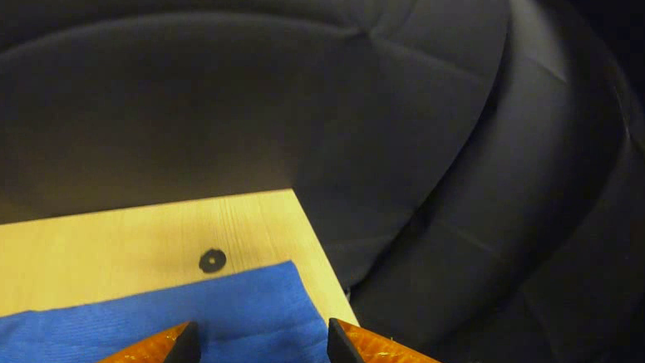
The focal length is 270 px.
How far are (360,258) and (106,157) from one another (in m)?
0.46

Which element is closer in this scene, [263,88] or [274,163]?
[263,88]

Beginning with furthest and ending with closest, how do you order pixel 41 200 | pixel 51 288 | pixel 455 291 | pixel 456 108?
1. pixel 455 291
2. pixel 456 108
3. pixel 41 200
4. pixel 51 288

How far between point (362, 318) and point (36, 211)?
26.87 inches

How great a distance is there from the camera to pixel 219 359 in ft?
0.42

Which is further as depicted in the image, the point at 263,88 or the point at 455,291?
the point at 455,291

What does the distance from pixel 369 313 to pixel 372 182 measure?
15.80 inches

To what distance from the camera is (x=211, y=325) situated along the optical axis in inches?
5.89

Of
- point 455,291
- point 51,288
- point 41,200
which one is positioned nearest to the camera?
point 51,288

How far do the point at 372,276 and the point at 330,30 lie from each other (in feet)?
1.73

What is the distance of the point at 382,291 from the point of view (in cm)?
53.2

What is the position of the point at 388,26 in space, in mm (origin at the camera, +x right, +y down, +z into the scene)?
(70, -160, 200)

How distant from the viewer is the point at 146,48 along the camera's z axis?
13.5 cm

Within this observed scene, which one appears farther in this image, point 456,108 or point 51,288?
point 456,108

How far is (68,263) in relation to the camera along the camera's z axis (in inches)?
5.89

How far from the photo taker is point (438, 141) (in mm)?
358

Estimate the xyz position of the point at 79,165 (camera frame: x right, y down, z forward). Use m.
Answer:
(-0.217, -0.026, 0.169)

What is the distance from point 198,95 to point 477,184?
1.370ft

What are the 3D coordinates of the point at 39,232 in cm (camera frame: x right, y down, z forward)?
(-30.0, 5.1, 15.9)

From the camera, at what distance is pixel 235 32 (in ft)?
0.52

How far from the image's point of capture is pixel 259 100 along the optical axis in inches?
8.28

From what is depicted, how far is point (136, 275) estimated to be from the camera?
0.557 feet

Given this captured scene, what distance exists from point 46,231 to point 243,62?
0.933ft
